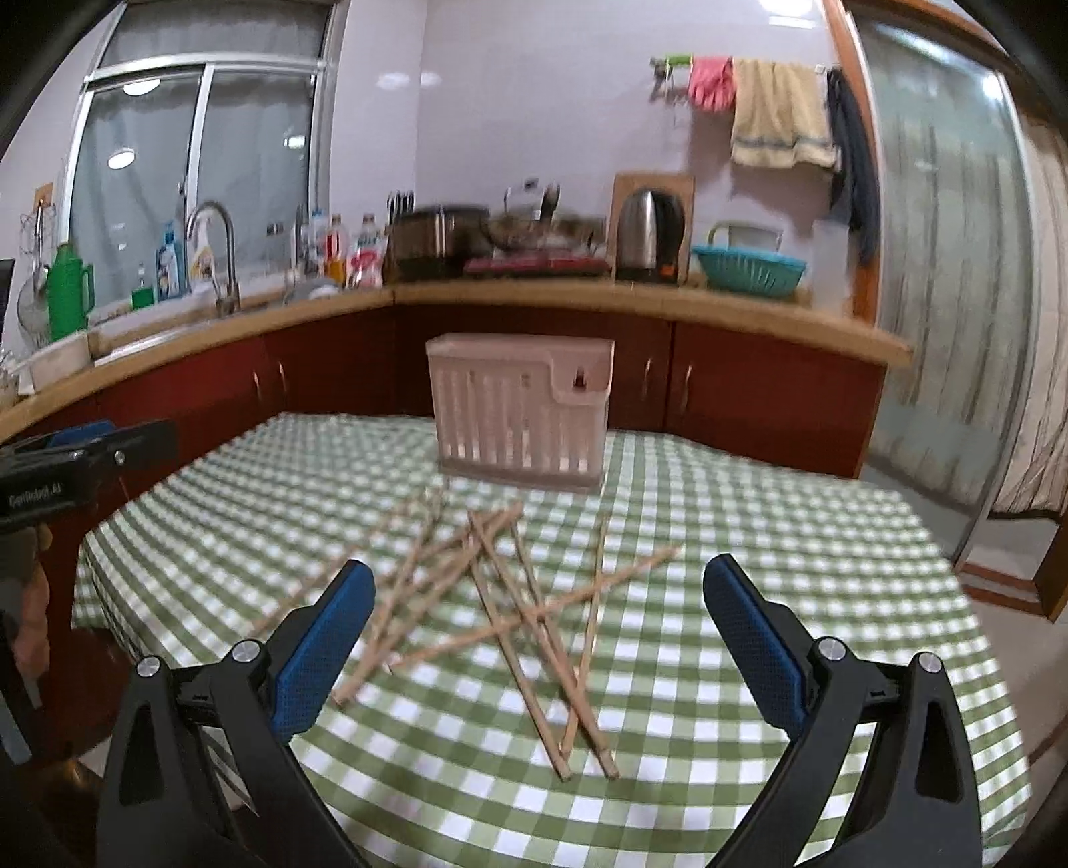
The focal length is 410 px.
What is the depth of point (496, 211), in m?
1.348
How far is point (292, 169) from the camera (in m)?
1.151
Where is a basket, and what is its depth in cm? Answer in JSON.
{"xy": [520, 405], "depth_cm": 39.1}
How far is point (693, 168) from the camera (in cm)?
93.3
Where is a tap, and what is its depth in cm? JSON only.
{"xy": [227, 306], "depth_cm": 91.6}
